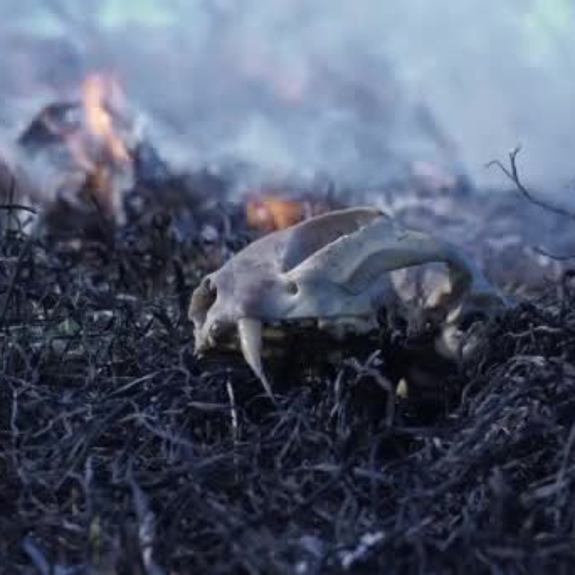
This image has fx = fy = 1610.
**What's the z-distance of the animal skull at (337, 288) from the camera? Round it. Reply in plain English.**
Maybe 91 cm.

**distance the animal skull at (337, 288) and the surface at (416, 348)
Round it. Reply in plain English.**
7 cm

**What is the Euclidean distance between the surface at (22, 305) and the surface at (231, 303)? Round it. Reply in plain English.**
About 26 cm, straight-line.

**For this image, determine the depth of the surface at (231, 303). Round it. Reply in plain English.**
It's about 90 cm away.

**Estimate how far from the lens the surface at (320, 337) is. Round it. Reply in plain English.**
Around 91 cm.

**The surface at (22, 305) is how far from the camera? Round it. Reply in plain English.**
Maybe 110 cm.

**quick q: the surface at (416, 348) under 43 cm from the cam?**
no

